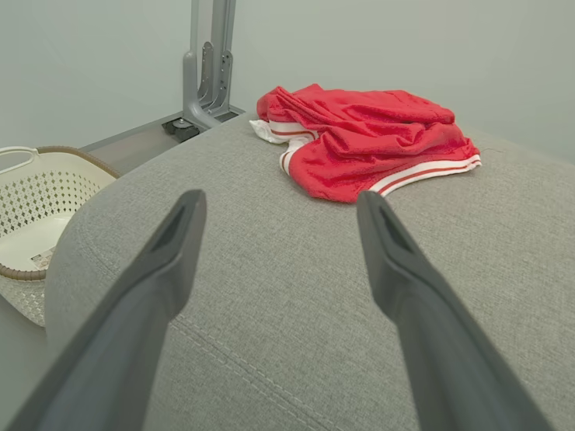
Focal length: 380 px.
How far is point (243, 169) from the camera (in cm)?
34.0
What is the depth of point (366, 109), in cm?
37.3
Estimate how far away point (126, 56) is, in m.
0.760
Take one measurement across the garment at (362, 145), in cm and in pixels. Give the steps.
True size ≈ 22.0 cm
Endpoints: (263, 138), (478, 154)
Size in the image = √((478 − 263)² + (154 − 138)²) = 216 px
